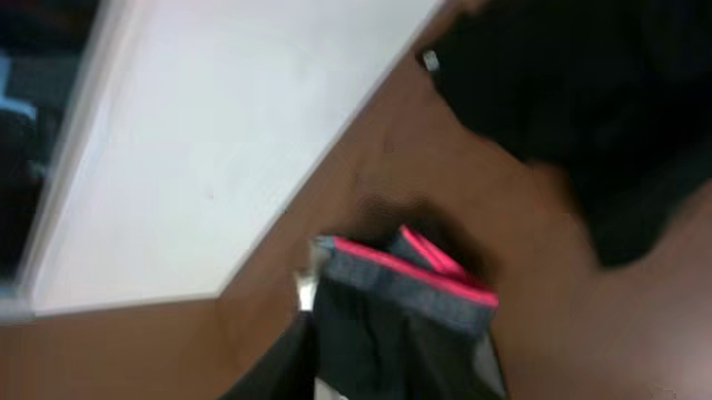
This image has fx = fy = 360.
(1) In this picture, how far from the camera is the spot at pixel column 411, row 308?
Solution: 39.3 centimetres.
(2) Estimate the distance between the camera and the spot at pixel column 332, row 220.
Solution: 66.5 centimetres.
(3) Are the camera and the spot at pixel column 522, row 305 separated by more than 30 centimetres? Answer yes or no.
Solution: Yes.
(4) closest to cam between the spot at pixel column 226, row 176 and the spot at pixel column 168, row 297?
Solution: The spot at pixel column 226, row 176.
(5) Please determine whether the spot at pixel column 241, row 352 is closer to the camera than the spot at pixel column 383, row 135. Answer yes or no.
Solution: No.
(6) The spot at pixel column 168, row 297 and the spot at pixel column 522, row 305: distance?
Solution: 73.9 centimetres.
